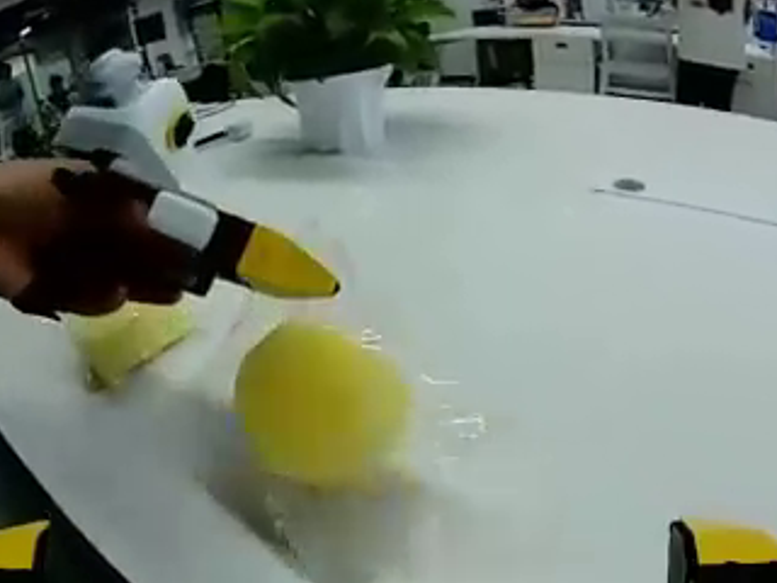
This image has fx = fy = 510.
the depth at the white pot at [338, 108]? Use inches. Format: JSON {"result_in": 29.2}
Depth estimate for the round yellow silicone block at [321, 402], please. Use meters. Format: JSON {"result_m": 0.226}
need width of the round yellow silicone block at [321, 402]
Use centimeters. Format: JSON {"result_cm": 8.6}
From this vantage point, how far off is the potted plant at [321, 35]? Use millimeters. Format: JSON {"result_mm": 670}
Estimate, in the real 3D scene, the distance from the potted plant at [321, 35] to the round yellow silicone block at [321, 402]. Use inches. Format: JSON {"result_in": 24.6}
